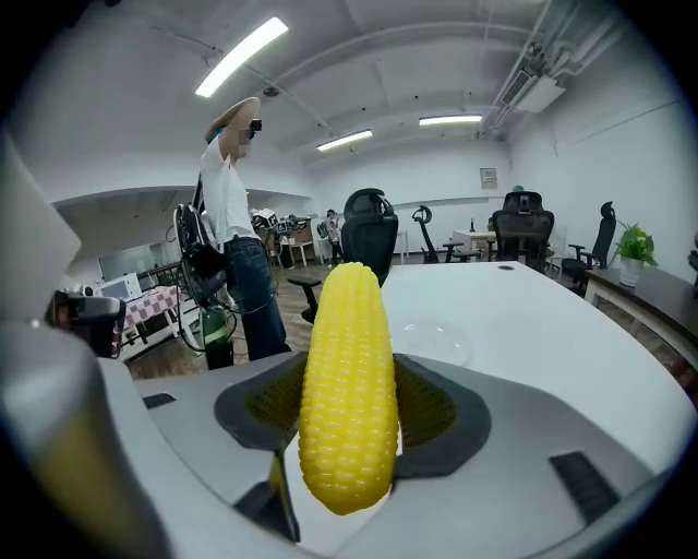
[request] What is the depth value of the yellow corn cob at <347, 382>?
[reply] 0.09 m
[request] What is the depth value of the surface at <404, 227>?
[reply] 4.18 m
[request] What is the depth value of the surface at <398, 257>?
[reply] 4.39 m
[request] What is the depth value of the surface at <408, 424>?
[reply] 0.08 m
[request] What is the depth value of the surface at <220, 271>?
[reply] 0.54 m
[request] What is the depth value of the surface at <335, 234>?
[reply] 4.47 m
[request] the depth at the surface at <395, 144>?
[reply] 3.55 m
